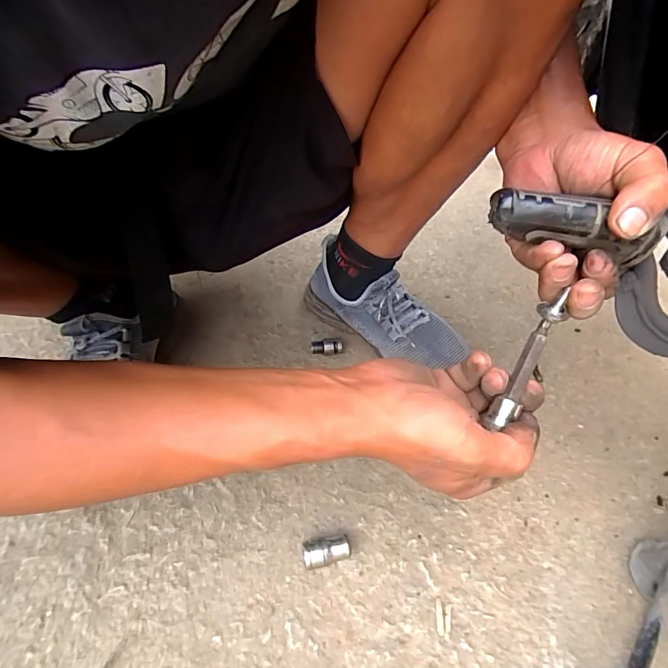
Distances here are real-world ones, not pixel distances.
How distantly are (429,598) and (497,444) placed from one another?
0.187 meters

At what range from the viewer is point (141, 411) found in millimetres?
234

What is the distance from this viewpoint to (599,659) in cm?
30.7

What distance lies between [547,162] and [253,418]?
25.8cm

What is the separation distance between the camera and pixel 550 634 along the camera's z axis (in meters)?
0.319

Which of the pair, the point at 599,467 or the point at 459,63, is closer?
the point at 459,63

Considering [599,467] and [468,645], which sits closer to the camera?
[468,645]

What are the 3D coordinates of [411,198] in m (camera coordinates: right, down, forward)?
(0.071, -0.124, 0.379)

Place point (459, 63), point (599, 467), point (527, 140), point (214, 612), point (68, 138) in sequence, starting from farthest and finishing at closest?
point (599, 467)
point (214, 612)
point (527, 140)
point (459, 63)
point (68, 138)

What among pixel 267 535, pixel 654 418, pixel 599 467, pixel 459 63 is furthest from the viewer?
pixel 654 418

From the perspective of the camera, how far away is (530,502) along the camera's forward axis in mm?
397

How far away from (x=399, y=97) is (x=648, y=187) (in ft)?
0.525

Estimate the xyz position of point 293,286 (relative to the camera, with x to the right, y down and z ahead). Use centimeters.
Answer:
(-6.4, -7.4, 65.1)

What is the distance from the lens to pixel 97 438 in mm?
225

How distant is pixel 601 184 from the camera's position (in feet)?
0.842

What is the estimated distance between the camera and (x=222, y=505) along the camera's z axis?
395 millimetres

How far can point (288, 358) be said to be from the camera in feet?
1.769

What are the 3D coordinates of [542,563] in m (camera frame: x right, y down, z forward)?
(0.181, 0.199, 0.357)

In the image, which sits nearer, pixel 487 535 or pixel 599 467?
pixel 487 535

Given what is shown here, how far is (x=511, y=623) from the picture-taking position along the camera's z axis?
0.325m

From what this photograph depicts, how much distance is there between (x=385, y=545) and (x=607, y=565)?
19.1 centimetres

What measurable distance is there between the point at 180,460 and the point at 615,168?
30.9 centimetres

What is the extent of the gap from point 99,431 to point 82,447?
11 millimetres
